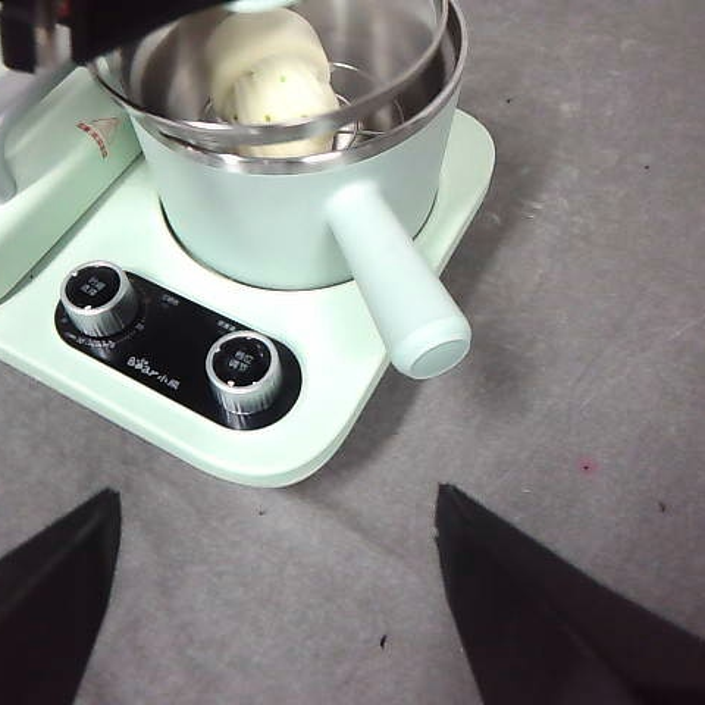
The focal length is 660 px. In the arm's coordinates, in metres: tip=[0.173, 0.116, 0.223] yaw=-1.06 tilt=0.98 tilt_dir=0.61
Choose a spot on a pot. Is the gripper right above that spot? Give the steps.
Pot: pixel (278, 206)
Where the gripper would land: (336, 685)
Error right in the image: about -0.011 m
Error up in the image: about 0.165 m
Image right, in the arm's axes = (cos(yaw), sin(yaw)) = (cos(-1.06), sin(-1.06)) = (0.489, -0.872)
Image up, in the arm's axes = (-sin(yaw), cos(yaw)) = (0.872, 0.489)
Move = error right * image right + error up * image up = -0.011 * (0.489, -0.872) + 0.165 * (0.872, 0.489) = (0.139, 0.090) m
Goal = tip + move = (0.173, 0.116) + (0.139, 0.090) = (0.312, 0.206) m
Length of the move = sqrt(0.139^2 + 0.090^2) = 0.166 m
Lined up (within 0.02 m)? 0.166 >= 0.02, so no
